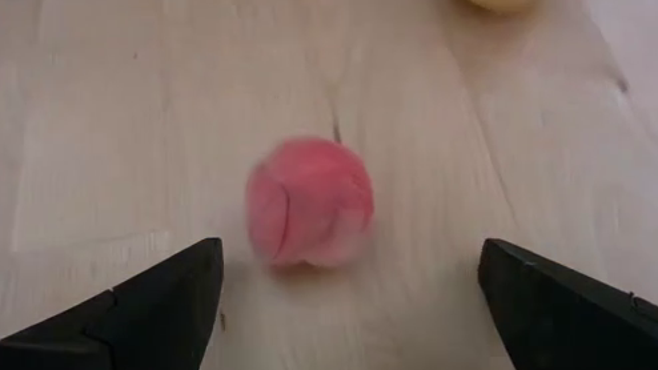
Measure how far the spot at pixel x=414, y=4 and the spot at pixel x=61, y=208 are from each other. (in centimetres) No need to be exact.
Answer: 13
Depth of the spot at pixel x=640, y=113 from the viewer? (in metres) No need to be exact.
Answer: 0.13
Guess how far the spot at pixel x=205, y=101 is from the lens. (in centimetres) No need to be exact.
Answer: 13
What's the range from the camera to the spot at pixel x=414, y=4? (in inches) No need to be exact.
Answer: 6
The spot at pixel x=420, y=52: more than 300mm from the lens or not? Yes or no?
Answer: No.
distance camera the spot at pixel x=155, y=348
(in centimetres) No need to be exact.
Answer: 7
